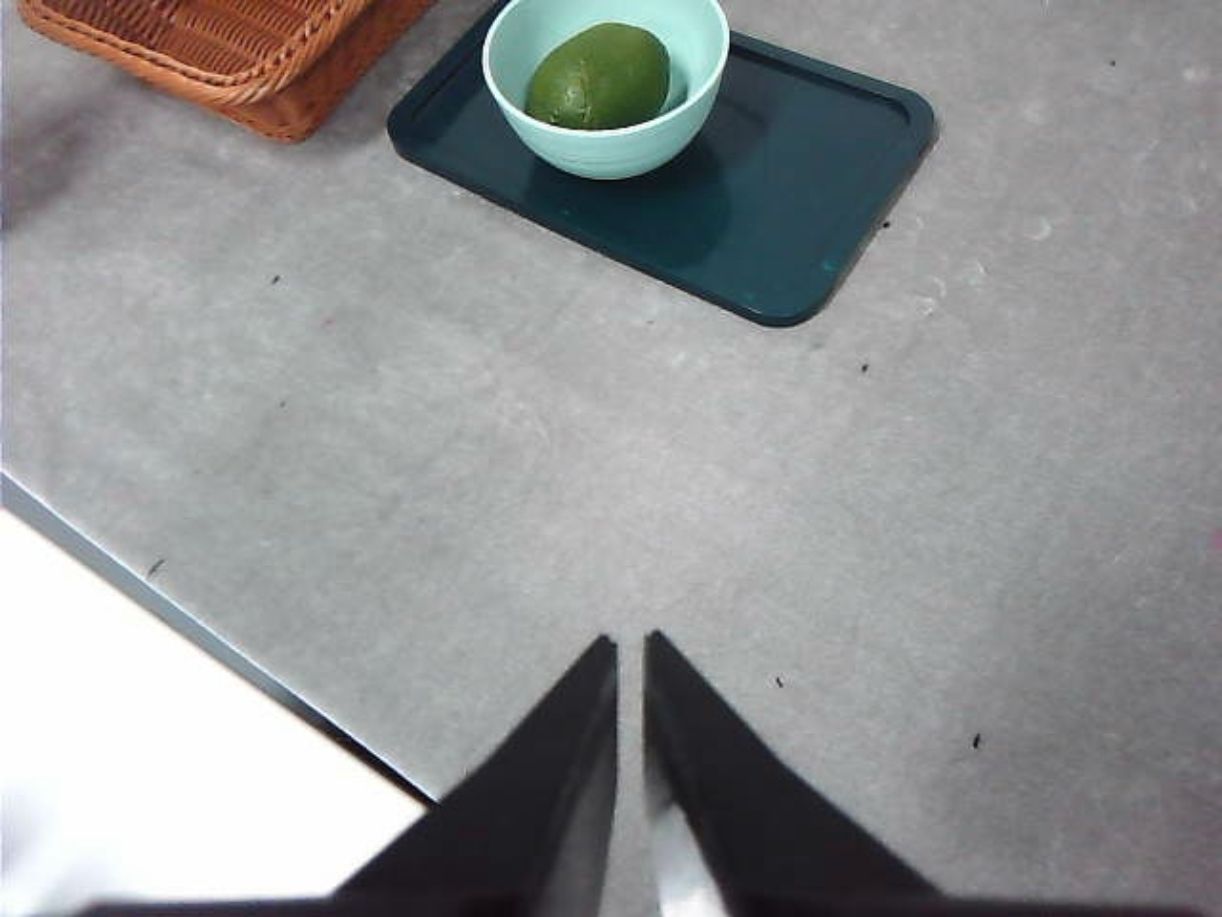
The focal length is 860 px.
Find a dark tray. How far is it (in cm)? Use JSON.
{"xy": [757, 220], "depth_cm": 43.6}
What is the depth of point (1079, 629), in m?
0.34
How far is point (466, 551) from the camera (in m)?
0.37
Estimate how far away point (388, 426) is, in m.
0.40
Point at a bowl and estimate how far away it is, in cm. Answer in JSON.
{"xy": [527, 29], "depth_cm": 44.7}
